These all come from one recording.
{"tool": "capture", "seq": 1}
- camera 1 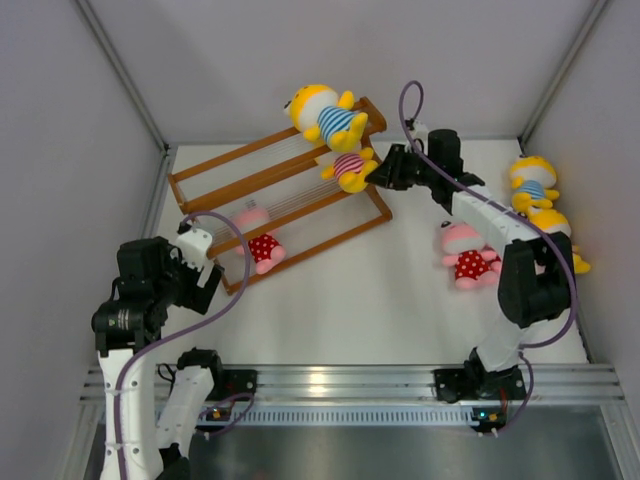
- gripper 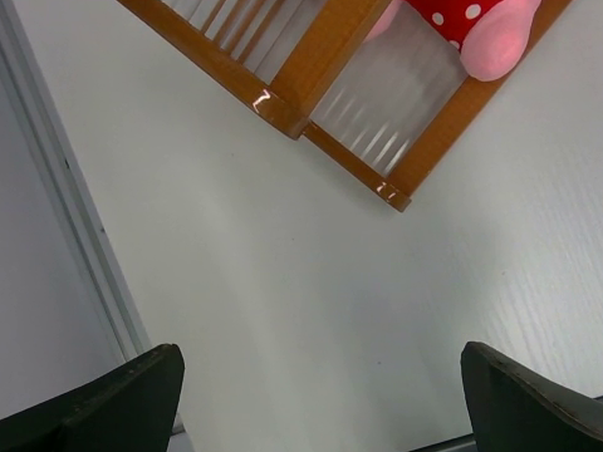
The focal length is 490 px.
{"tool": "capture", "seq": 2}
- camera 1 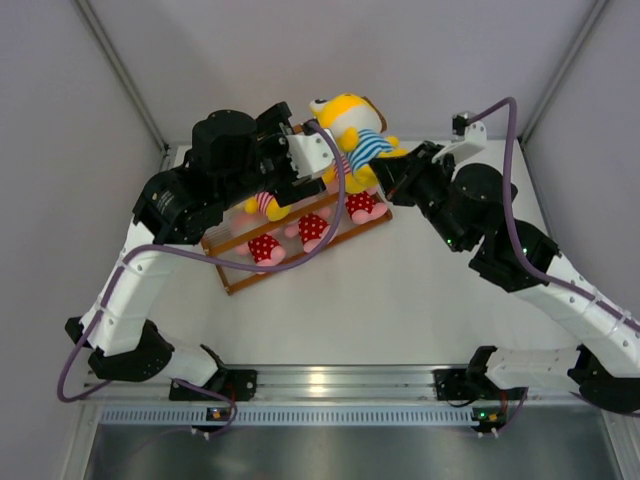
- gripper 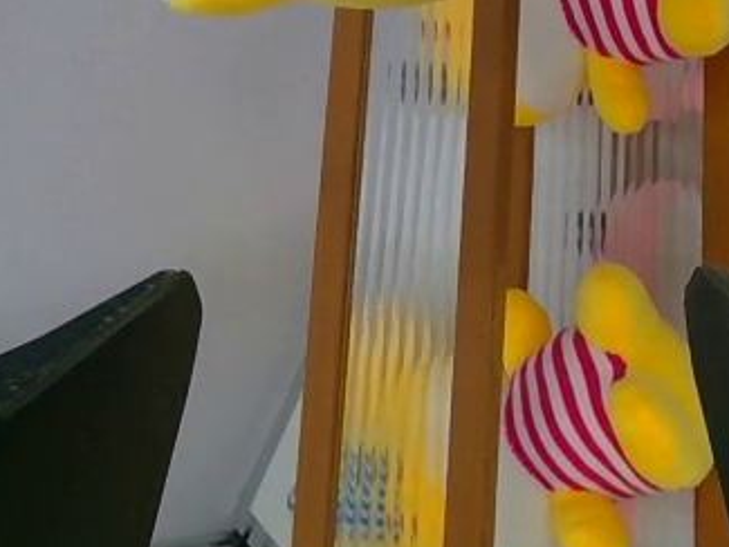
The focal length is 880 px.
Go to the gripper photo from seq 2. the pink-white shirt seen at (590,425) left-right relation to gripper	Right.
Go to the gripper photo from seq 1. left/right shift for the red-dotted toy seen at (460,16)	Right by 76 mm.
